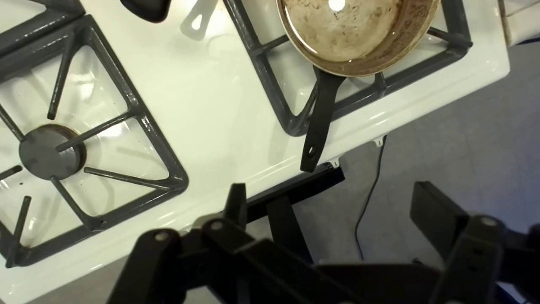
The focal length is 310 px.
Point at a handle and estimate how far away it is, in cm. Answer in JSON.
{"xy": [329, 81], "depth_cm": 31.4}
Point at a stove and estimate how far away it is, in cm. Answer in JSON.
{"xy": [96, 170], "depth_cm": 39.9}
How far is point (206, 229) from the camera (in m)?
0.112
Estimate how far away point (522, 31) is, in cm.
39.6
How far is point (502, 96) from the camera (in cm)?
144.5
